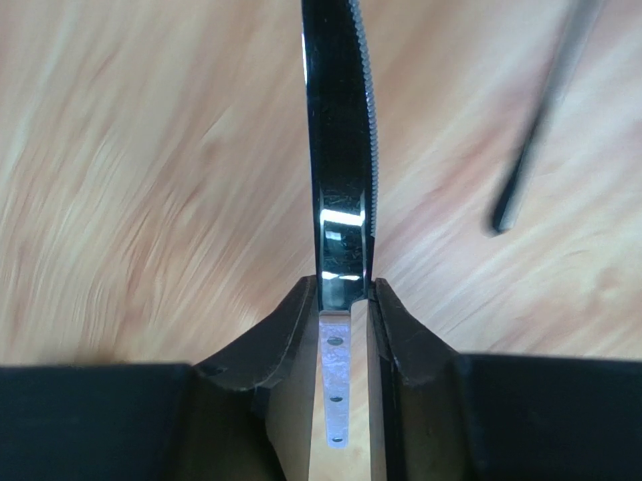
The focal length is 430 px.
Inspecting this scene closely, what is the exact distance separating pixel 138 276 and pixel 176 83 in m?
0.13

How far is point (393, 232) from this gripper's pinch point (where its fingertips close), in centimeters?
9.5

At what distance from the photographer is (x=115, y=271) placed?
295 mm

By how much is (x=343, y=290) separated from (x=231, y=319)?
17.3 cm

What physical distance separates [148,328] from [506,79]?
0.28 m

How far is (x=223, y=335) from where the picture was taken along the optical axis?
299 mm

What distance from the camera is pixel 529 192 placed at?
209 mm

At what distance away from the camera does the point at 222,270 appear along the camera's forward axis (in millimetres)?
274

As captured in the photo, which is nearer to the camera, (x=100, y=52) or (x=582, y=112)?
(x=582, y=112)

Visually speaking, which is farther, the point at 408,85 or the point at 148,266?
the point at 148,266

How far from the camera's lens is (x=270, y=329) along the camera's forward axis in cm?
10.0

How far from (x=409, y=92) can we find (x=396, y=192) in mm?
50

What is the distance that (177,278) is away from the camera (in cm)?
28.6

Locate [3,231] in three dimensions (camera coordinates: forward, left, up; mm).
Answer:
(303, 218, 6)

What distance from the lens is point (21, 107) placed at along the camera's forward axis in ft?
0.84

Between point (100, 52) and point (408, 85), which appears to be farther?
point (100, 52)

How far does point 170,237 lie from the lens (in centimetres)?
27.2

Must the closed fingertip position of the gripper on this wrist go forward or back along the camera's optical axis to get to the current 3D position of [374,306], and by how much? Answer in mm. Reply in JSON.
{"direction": "back", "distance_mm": 29}

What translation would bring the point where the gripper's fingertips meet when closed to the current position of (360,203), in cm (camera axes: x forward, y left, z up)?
(-3.3, -0.5, 2.7)

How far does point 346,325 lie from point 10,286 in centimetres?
29.9

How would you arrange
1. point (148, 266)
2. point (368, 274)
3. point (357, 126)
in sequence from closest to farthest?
point (357, 126) → point (368, 274) → point (148, 266)

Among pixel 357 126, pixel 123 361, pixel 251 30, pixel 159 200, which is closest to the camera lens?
pixel 357 126

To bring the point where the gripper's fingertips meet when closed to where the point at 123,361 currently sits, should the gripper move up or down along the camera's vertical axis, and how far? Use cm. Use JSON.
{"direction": "down", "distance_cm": 7.5}

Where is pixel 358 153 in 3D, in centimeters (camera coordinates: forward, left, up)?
(10.8, -0.9, 2.2)

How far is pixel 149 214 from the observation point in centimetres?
26.8

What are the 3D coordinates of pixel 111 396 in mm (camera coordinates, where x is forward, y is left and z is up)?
(34, 16, -12)

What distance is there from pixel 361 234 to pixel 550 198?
5.31 inches
